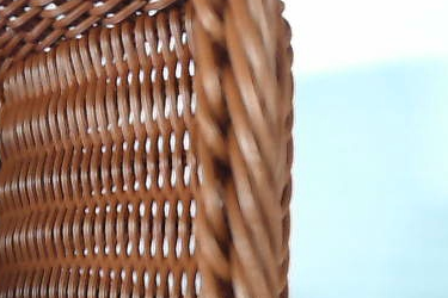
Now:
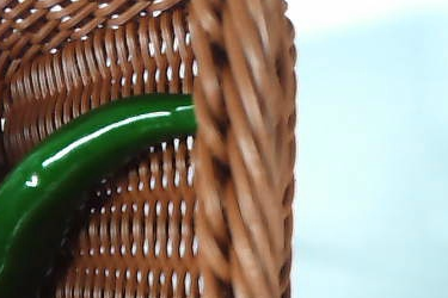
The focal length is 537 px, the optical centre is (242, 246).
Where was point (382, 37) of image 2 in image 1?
hidden
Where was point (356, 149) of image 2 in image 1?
hidden
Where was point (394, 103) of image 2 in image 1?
hidden
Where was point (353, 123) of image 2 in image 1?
hidden
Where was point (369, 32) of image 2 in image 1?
hidden
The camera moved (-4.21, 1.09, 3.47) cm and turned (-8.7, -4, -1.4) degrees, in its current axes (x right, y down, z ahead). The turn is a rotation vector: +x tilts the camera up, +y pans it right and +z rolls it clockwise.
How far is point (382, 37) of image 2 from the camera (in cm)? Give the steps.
Match in image 1: hidden, so can't triangulate
Estimated depth ≈ 30.6 cm
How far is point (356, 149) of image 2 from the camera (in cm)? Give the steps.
Match in image 1: hidden, so can't triangulate
Estimated depth ≈ 29.9 cm
